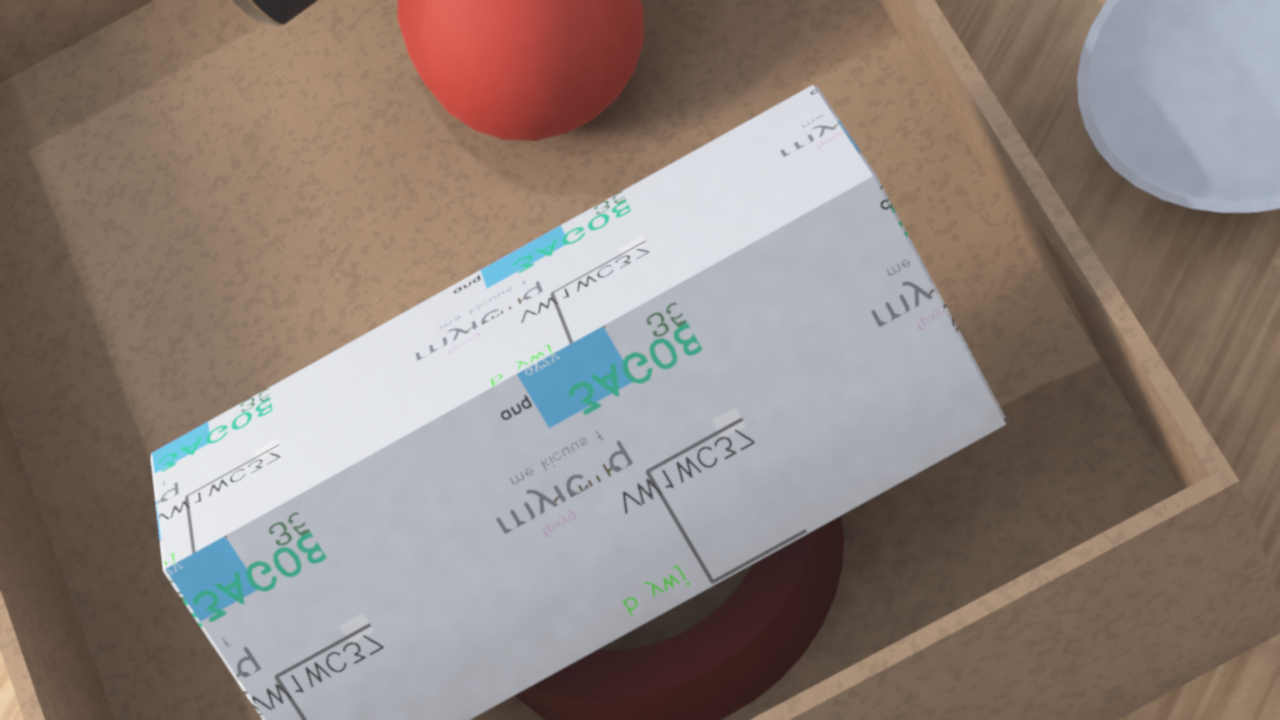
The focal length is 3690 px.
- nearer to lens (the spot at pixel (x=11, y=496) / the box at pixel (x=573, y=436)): box at pixel (x=573, y=436)
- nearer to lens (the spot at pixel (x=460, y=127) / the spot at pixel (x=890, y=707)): spot at pixel (x=890, y=707)
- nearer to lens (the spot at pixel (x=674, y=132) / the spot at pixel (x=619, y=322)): spot at pixel (x=619, y=322)
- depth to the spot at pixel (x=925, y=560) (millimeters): 986
